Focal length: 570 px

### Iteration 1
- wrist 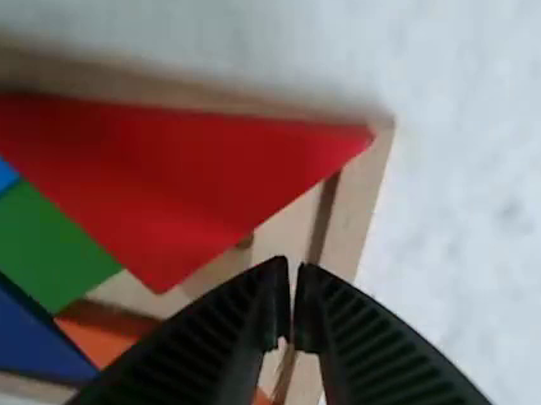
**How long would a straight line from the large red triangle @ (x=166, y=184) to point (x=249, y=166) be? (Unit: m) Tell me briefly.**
Roughly 0.020 meters.

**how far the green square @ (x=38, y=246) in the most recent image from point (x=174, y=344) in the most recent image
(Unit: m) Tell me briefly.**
Roughly 0.071 meters in a straight line.


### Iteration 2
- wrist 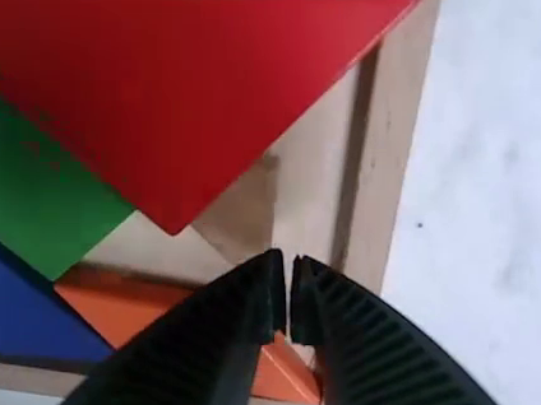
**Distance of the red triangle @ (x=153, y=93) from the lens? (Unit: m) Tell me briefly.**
Estimated at 0.117 meters.

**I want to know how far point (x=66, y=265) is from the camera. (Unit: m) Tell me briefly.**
0.141 meters.

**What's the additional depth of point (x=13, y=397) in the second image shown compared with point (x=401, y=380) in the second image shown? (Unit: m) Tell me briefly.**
Around 0.092 meters, I think.


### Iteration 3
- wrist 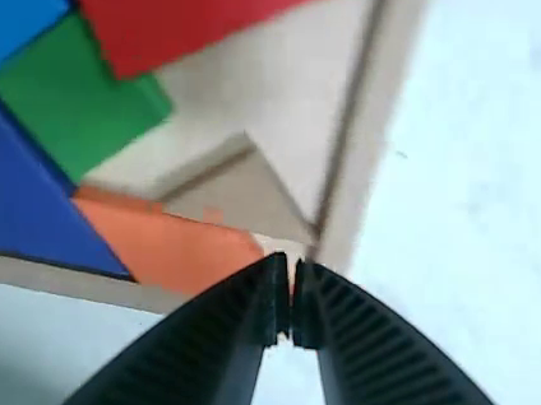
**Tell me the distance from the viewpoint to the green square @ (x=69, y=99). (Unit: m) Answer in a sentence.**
That's 0.152 meters.

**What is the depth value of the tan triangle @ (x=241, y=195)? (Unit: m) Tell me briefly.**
Close to 0.166 meters.

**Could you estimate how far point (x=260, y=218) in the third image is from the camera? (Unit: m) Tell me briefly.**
Approximately 0.169 meters.

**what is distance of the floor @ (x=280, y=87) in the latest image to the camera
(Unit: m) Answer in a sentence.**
The depth is 0.153 meters.

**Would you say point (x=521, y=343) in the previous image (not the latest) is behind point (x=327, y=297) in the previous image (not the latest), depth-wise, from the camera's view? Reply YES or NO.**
YES

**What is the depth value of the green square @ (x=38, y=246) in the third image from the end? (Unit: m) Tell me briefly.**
Looks like 0.153 meters.

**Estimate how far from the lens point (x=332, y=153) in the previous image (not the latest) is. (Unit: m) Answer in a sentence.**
Its depth is about 0.127 meters.

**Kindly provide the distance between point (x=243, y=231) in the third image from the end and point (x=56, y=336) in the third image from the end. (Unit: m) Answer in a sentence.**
It comes to 0.071 meters.

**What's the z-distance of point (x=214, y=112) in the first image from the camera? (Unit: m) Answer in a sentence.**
That's 0.132 meters.

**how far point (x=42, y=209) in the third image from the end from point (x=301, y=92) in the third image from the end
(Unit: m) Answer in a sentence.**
My estimate is 0.070 meters.

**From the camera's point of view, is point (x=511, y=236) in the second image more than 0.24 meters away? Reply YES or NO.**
NO

